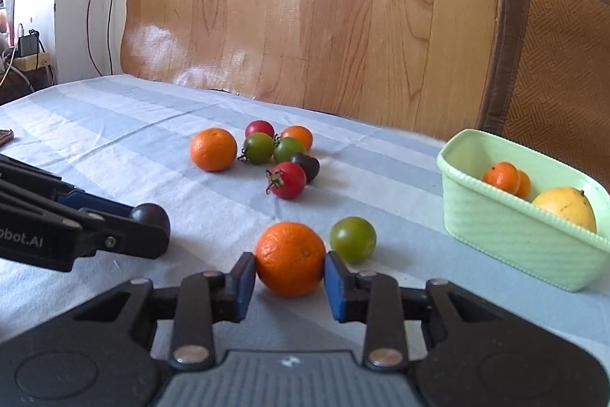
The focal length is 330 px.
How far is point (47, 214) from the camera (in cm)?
9.7
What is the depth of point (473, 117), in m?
0.400
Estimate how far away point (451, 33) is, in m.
0.371
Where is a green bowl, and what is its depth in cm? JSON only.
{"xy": [500, 224], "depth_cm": 18.0}
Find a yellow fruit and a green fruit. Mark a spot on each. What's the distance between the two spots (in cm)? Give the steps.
Yellow fruit: at (569, 204), depth ≈ 16.1 cm
Green fruit: at (353, 236), depth ≈ 18.2 cm
Difference in the image plane ≈ 15.4 cm
Depth difference = 18.2 - 16.1 = 2.1 cm
Total distance = sqrt(difference in the image plane^2 + depth difference^2) = sqrt(15.4^2 + 2.1^2) = 15.5 cm
